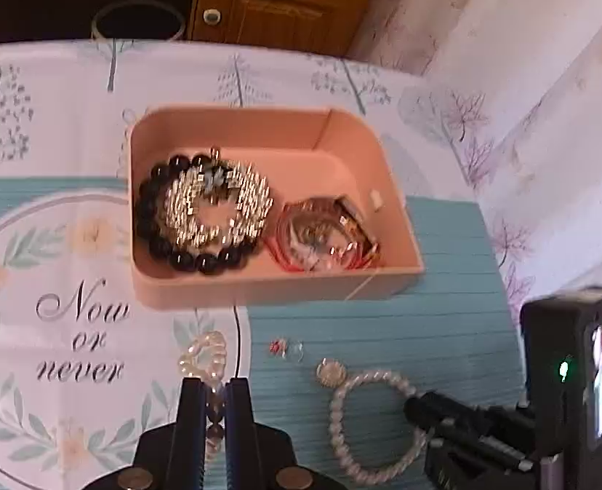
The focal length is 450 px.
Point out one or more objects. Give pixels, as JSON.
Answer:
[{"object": "dangling pale bead strand", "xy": [203, 357]}]

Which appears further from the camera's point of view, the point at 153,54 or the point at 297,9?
the point at 297,9

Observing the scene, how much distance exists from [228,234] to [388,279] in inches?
4.12

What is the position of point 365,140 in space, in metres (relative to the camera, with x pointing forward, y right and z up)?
(0.328, 0.050, 0.078)

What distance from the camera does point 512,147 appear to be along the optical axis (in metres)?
0.502

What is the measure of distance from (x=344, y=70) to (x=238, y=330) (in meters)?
0.288

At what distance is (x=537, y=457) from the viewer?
0.484 feet

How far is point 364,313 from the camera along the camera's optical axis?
306 mm

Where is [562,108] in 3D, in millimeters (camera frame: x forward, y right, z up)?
(419, 296, 150)

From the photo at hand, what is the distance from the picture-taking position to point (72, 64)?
0.332 m

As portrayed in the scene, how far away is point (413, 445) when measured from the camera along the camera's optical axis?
0.273 metres

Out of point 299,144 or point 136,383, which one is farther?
point 299,144

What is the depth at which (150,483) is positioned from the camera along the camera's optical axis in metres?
0.073

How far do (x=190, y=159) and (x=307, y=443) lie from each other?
212 millimetres

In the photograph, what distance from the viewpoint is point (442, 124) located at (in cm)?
43.8

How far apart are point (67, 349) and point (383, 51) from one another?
0.766 m

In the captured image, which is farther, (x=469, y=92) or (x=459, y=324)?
(x=469, y=92)

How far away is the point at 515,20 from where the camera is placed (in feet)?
1.580
